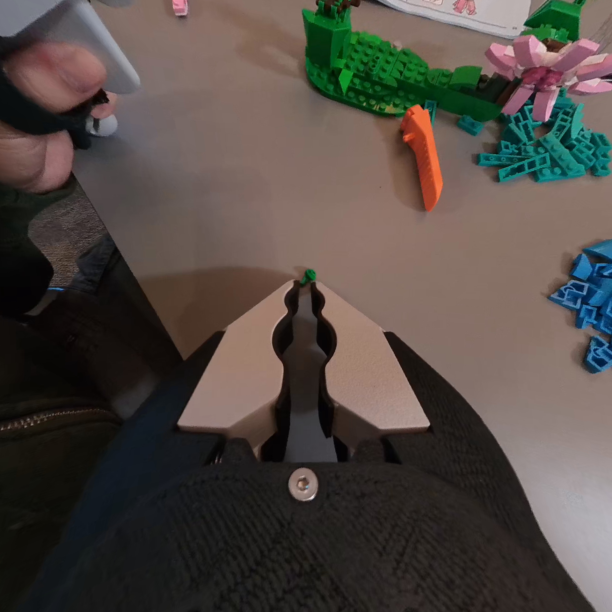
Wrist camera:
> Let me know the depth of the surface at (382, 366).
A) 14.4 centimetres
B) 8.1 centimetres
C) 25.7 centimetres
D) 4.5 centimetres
B
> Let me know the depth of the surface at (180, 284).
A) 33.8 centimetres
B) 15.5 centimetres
B
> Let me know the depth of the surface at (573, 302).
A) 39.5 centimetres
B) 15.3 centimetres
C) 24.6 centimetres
B
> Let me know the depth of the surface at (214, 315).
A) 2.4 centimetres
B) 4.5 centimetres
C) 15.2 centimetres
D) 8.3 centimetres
C
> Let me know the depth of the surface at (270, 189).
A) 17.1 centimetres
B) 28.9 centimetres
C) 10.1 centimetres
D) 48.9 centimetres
A
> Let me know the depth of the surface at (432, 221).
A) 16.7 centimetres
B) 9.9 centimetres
A
